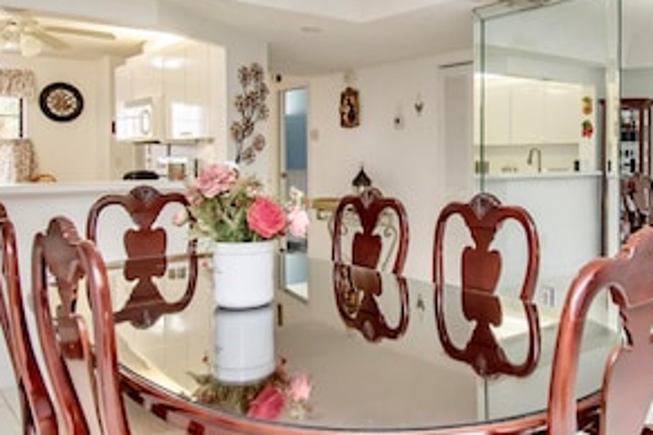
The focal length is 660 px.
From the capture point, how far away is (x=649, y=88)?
3.18 m

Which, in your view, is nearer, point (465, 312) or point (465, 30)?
point (465, 312)

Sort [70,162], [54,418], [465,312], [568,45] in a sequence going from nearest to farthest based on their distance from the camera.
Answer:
[54,418], [465,312], [568,45], [70,162]

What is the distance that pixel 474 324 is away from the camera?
192 cm

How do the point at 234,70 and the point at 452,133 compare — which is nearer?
the point at 234,70

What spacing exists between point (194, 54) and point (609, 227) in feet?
11.0

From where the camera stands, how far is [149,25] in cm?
403

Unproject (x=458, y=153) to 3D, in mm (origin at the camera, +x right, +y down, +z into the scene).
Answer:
(1214, -588, 5871)

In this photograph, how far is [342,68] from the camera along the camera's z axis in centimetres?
682

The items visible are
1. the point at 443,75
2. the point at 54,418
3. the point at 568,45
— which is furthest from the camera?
the point at 443,75

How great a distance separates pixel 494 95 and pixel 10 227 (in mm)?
3241

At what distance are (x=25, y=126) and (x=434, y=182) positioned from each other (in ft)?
14.4

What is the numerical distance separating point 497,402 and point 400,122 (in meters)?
5.21

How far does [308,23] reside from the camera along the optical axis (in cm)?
450

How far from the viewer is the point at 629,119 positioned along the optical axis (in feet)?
10.7

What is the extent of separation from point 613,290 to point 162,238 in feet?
8.59

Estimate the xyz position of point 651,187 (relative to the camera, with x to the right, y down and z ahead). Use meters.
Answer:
(1.71, -0.16, 3.27)

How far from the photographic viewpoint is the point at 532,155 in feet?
13.4

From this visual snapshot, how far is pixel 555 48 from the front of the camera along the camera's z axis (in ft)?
12.3

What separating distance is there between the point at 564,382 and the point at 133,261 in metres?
2.46

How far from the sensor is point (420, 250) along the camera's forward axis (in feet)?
20.5

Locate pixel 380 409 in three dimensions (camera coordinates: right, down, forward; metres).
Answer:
(0.11, 0.35, 1.27)
